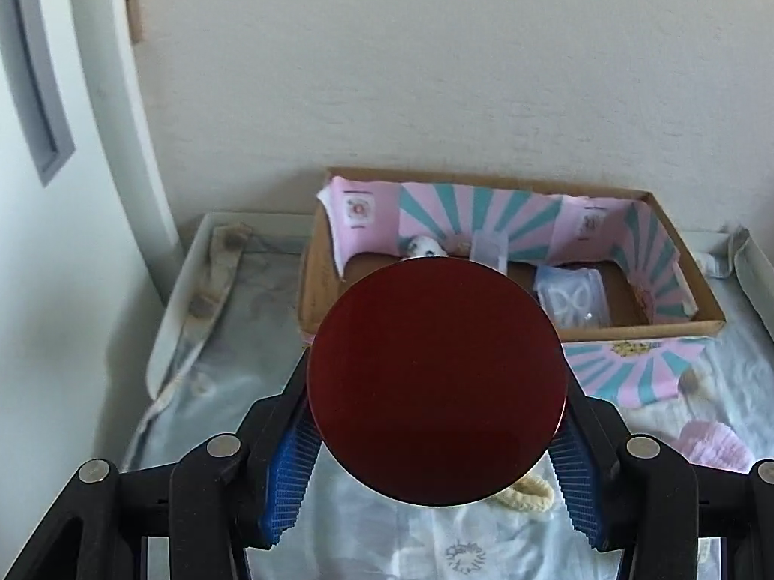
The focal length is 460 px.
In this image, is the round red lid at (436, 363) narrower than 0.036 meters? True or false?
False
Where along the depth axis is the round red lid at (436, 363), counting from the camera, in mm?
Around 91 millimeters
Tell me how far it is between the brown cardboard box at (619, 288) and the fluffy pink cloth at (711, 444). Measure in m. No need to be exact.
Around 0.18 meters
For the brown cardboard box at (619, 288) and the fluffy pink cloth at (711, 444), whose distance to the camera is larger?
The brown cardboard box
